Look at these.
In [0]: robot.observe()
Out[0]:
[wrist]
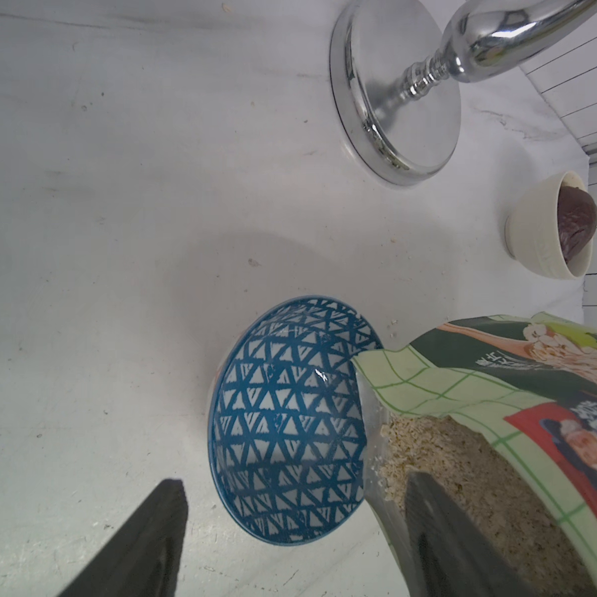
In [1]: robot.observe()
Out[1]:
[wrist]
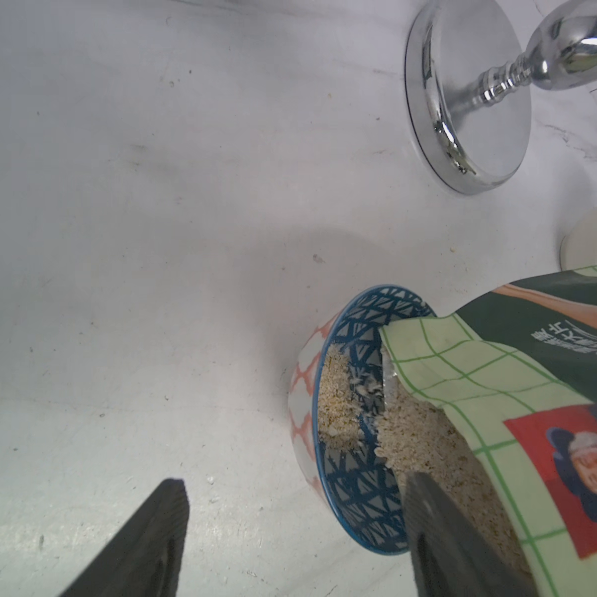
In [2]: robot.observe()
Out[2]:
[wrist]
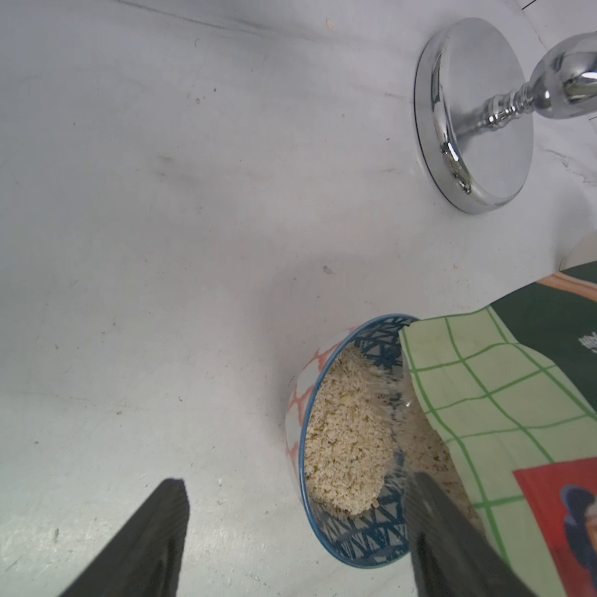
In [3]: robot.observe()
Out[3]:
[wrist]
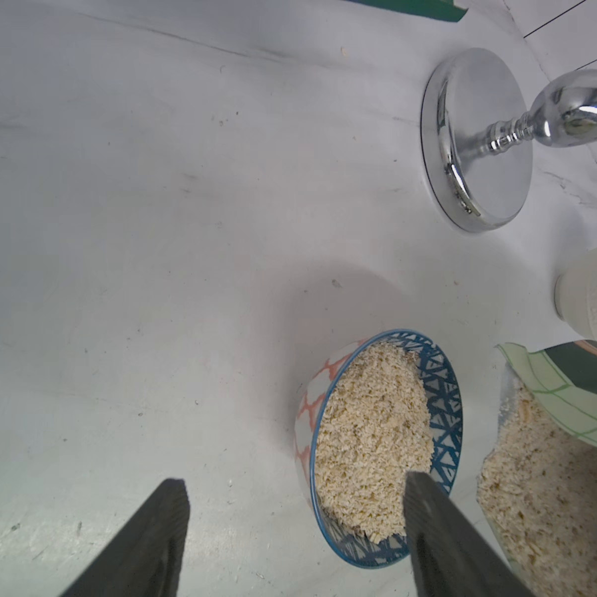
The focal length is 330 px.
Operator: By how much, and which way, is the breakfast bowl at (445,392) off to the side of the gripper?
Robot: 104 mm right
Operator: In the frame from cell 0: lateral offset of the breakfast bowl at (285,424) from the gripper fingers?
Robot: 5 mm right
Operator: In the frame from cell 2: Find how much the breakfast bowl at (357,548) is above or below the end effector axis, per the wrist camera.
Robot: 87 mm down
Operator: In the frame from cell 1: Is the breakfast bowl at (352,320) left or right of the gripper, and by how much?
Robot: 39 mm right
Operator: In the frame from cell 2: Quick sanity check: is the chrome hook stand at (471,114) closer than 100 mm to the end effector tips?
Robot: no
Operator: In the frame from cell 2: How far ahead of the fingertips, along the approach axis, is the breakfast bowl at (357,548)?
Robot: 31 mm
